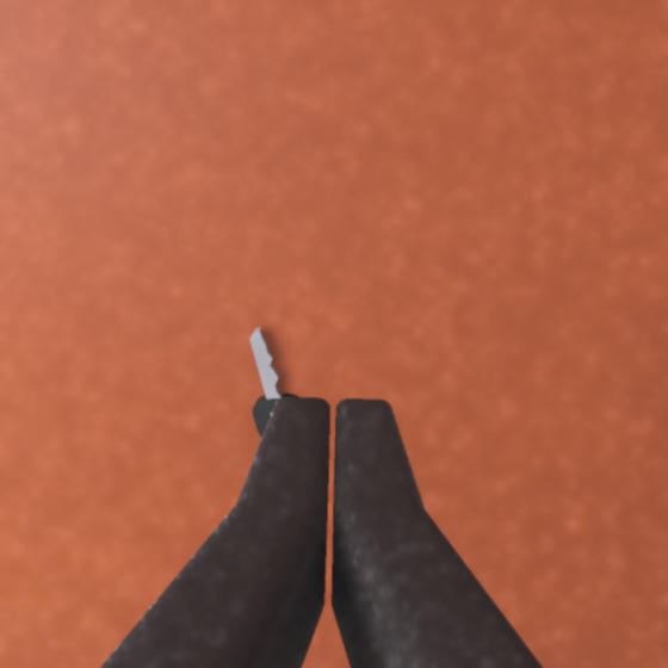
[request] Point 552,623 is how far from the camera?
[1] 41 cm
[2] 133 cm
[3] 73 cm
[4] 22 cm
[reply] [4]
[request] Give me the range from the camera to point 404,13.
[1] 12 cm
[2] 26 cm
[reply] [1]
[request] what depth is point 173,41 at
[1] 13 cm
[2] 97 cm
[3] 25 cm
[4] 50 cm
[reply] [1]
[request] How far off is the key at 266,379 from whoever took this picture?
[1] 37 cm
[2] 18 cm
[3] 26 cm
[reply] [2]
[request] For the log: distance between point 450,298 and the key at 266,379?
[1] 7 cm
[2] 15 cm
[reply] [1]
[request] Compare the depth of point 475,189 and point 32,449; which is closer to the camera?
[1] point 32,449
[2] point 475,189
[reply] [2]
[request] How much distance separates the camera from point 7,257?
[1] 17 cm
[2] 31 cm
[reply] [1]
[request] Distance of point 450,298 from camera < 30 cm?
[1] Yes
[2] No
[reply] [1]
